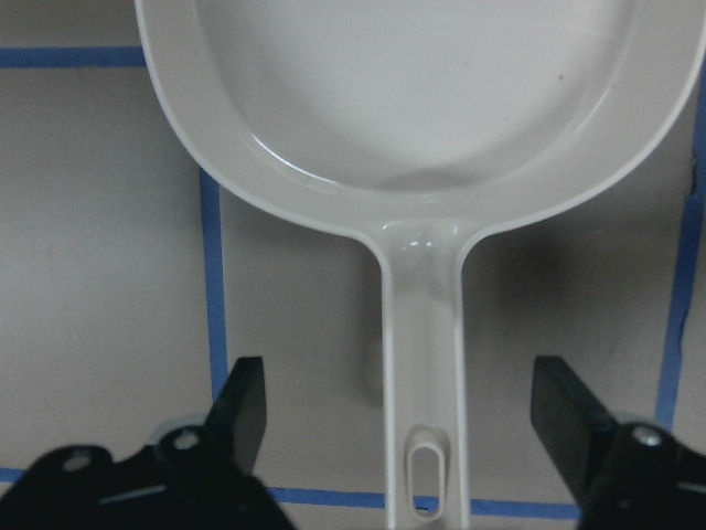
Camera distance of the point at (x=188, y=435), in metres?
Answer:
0.099 metres or so.
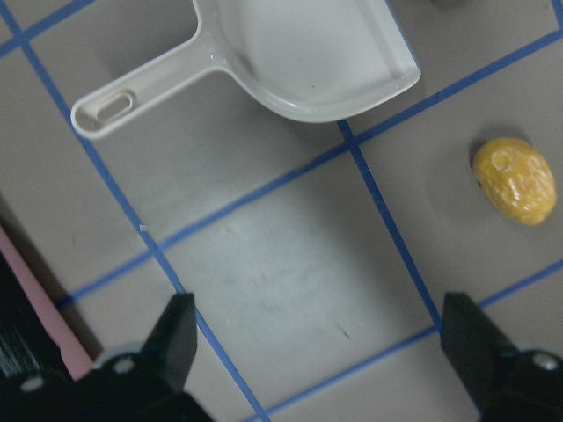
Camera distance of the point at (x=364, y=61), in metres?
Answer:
0.402 metres or so.
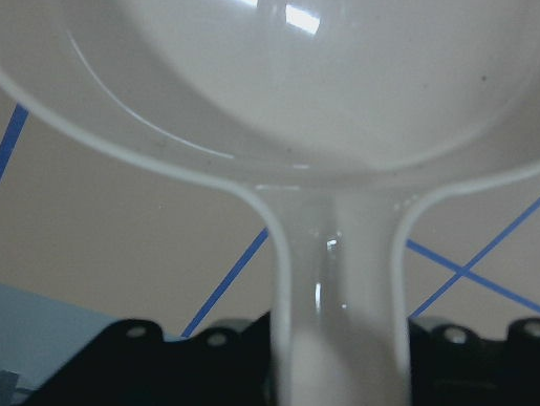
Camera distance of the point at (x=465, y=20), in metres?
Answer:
0.177 metres or so.
